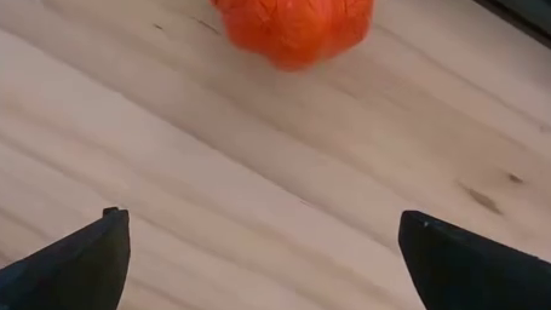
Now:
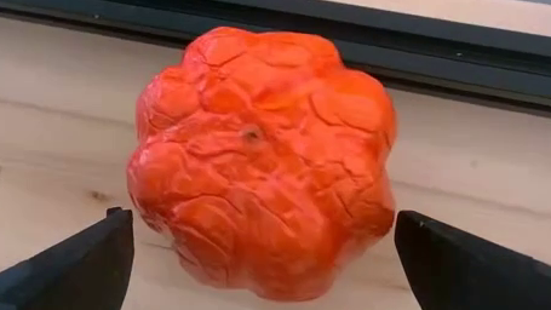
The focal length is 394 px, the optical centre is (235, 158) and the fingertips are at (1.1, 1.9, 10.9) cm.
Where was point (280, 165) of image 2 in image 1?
out of view
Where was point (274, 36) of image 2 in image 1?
out of view
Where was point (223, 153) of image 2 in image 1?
out of view
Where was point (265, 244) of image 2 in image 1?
[293, 13]
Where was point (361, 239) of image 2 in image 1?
[346, 34]
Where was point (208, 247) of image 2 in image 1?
[257, 7]
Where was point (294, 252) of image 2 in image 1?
[308, 24]
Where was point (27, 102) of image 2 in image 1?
out of view
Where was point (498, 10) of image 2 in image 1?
out of view
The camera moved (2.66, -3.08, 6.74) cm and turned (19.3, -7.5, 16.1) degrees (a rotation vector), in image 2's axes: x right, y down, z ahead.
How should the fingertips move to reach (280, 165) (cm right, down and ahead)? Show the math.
Same point in image 1: out of view, so can't triangulate
Depth by eye ≈ 9.4 cm
Right of the camera = (x - centre x) · depth / focal length = (280 - 235) · 9.4 / 394 = 1.1 cm
Down from the camera = (y - centre y) · depth / focal length = (165 - 158) · 9.4 / 394 = 0.2 cm
Offset = (right, down, depth) - fingertips = (1.1, 0.2, 9.4) - (1.1, 1.9, 10.9) = (0.0, -1.7, -1.5) cm
Between the fingers? no
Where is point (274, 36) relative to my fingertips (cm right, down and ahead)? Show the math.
Same point in image 1: out of view, so can't triangulate
Depth by eye ≈ 11.2 cm
Right of the camera = (x - centre x) · depth / focal length = (274 - 235) · 11.2 / 394 = 1.1 cm
Down from the camera = (y - centre y) · depth / focal length = (36 - 158) · 11.2 / 394 = -3.5 cm
Offset = (right, down, depth) - fingertips = (1.1, -3.5, 11.2) - (1.1, 1.9, 10.9) = (0.0, -5.4, 0.3) cm
Between the fingers? no
